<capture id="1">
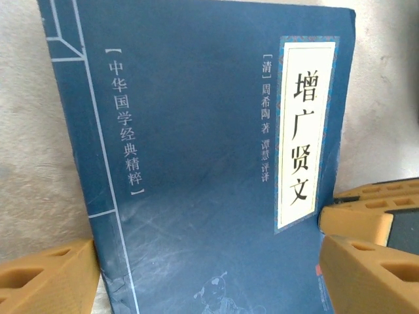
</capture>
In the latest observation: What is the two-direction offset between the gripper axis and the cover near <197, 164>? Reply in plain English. The in-plane displacement between the gripper axis and the cover near <197, 164> amounts to 5 mm left and 25 mm up.
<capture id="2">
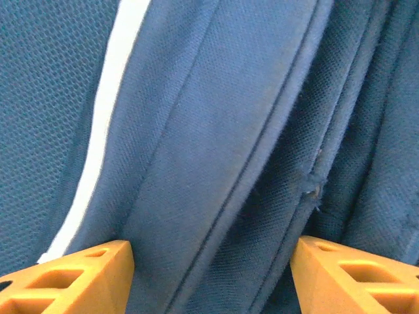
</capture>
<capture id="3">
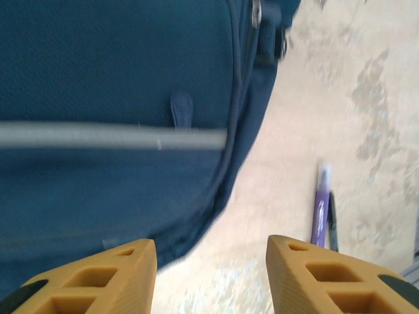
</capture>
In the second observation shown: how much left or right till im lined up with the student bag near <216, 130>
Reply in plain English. The arm's lateral step to align the jaws with the student bag near <216, 130> is 2 mm right.
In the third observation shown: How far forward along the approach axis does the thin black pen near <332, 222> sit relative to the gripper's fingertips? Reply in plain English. Along the tool axis, the thin black pen near <332, 222> sits beyond the tool tip by 204 mm.
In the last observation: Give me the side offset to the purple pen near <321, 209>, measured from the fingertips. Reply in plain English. The side offset from the fingertips to the purple pen near <321, 209> works out to 145 mm right.
